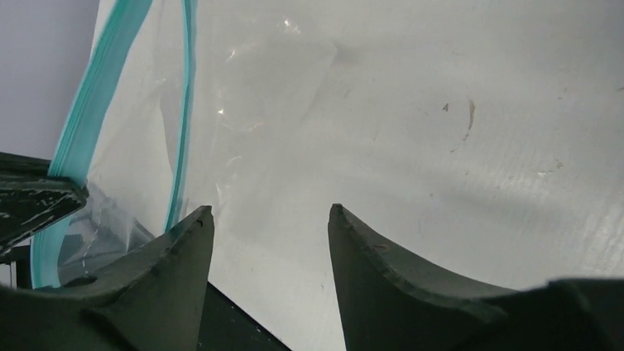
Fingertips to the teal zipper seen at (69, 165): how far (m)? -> Around 0.078 metres to the teal zipper seen at (69, 165).
